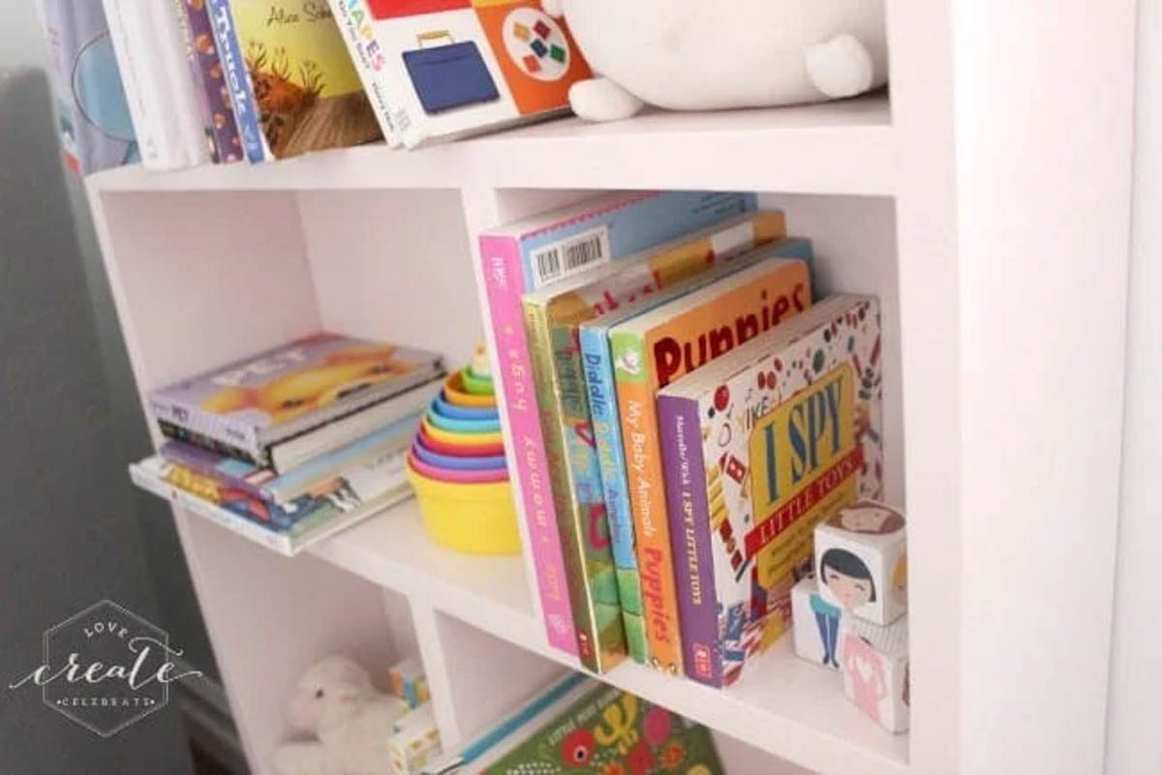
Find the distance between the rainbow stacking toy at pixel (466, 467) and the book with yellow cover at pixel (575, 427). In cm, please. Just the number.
22.5
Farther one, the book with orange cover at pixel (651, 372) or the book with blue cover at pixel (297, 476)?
book with blue cover
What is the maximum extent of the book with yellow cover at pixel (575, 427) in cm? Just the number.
22.4
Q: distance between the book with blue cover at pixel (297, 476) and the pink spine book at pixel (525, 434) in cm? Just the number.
33.4
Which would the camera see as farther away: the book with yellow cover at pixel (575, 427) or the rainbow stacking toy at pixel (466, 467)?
rainbow stacking toy
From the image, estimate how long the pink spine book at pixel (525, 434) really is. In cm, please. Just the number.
23.1
